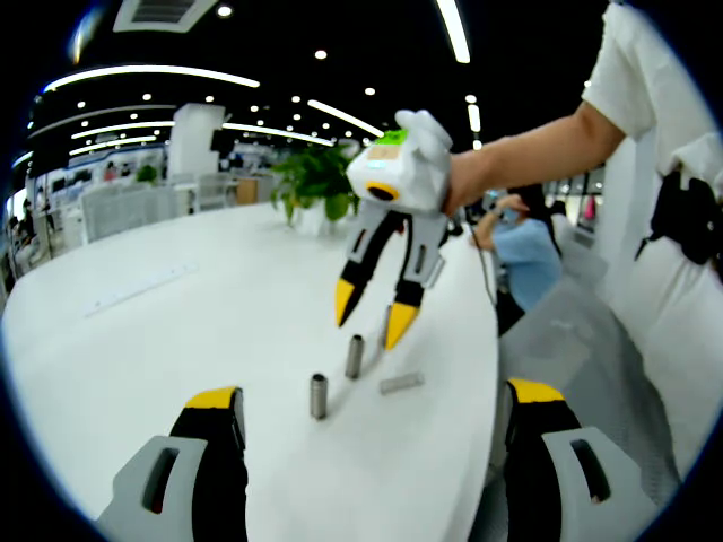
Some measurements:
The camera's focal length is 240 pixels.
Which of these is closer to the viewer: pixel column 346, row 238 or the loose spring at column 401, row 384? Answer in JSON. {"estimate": "loose spring at column 401, row 384"}
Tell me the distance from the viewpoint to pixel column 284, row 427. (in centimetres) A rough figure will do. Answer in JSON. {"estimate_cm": 18}
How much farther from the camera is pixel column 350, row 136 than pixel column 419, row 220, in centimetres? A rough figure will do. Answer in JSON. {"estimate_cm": 537}
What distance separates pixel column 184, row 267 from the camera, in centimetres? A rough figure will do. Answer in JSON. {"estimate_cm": 41}
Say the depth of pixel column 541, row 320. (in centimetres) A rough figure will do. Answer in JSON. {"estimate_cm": 29}
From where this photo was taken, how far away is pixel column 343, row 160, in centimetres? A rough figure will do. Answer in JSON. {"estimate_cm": 65}
